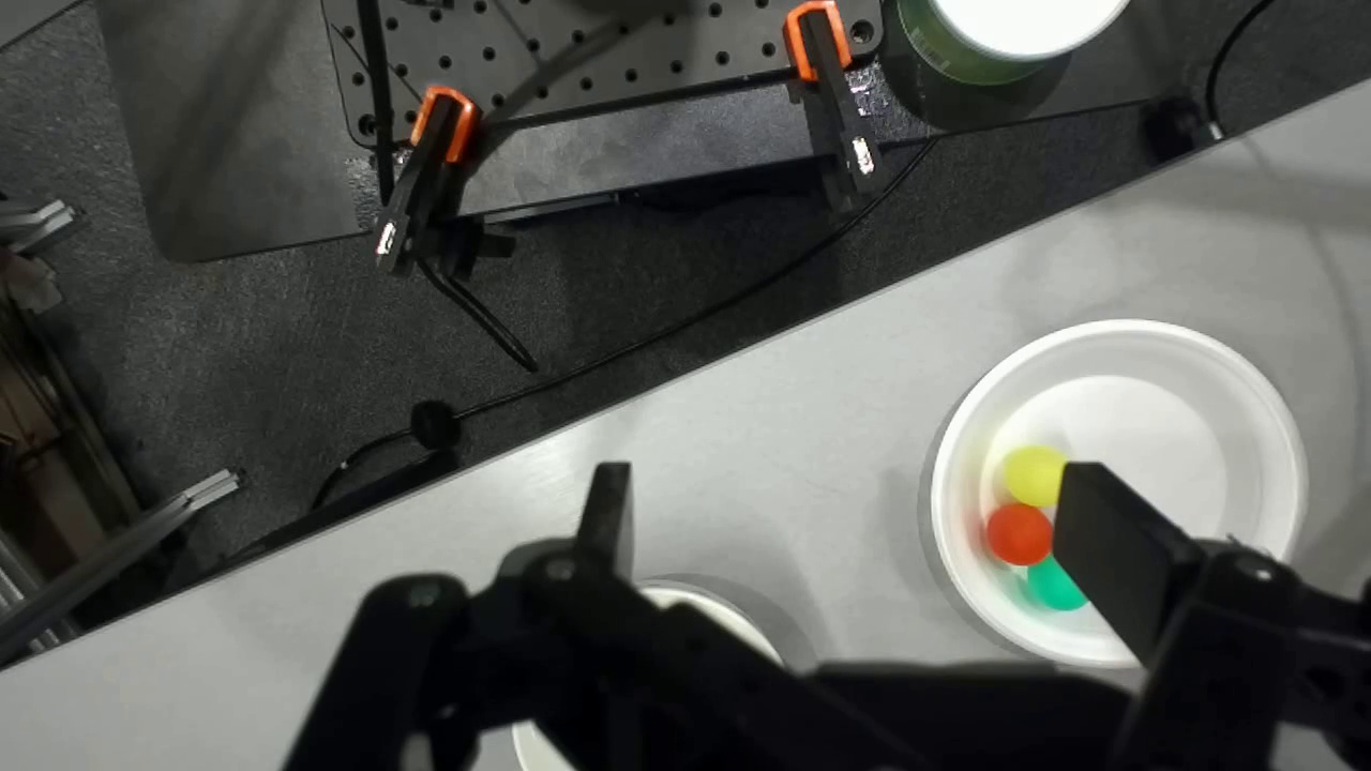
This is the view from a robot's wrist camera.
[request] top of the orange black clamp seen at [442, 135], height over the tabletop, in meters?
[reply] Measured up from the tabletop, the highest point of the orange black clamp seen at [442, 135] is at 0.044 metres.
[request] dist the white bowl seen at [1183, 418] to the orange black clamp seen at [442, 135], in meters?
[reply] Measured in 3D, the distance from the white bowl seen at [1183, 418] to the orange black clamp seen at [442, 135] is 0.503 metres.
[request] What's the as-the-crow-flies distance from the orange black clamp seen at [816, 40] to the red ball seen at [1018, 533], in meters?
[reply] The 3D distance between the orange black clamp seen at [816, 40] and the red ball seen at [1018, 533] comes to 0.326 metres.
